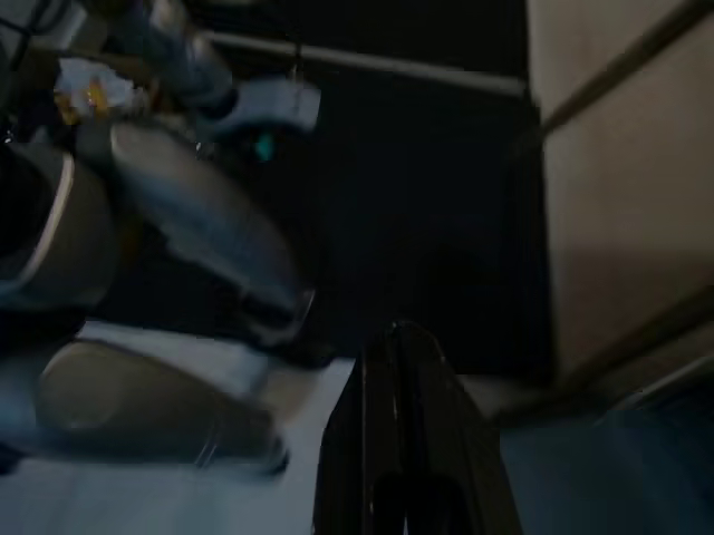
Seen from the camera, which is farther off, the surface at x=417, y=392 or the surface at x=54, y=77? surface at x=54, y=77
Is the surface at x=650, y=46 more than 67 in from where the picture was taken? No
Less than 7 in from the camera: is that where the surface at x=462, y=439 is? Yes
The surface at x=54, y=77 to the surface at x=105, y=360, how far, in inches? Just the number. 39.5
Depth ordering question: the surface at x=252, y=372 in front of the surface at x=105, y=360 relative to the camera? No
Compute the depth of the surface at x=55, y=416 in camera coordinates. (Unit: inches) Just the number. 14.0
What's the spatial distance between the surface at x=55, y=416 and the surface at x=417, y=392, in inches? Just the number. 15.2
How far apart, point to point, are the surface at x=650, y=46 and the surface at x=462, y=439, in inches? Just the number. 38.8
